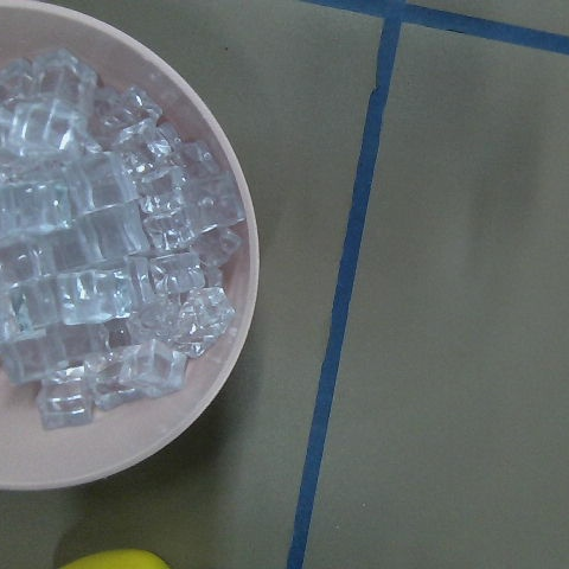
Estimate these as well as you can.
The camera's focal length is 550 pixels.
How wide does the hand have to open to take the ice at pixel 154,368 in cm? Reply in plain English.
Roughly 3.0 centimeters.
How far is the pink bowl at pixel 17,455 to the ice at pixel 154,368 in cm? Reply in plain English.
Roughly 7.2 centimeters in a straight line.
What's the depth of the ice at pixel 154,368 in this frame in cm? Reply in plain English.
I'd estimate 27.8 centimeters.
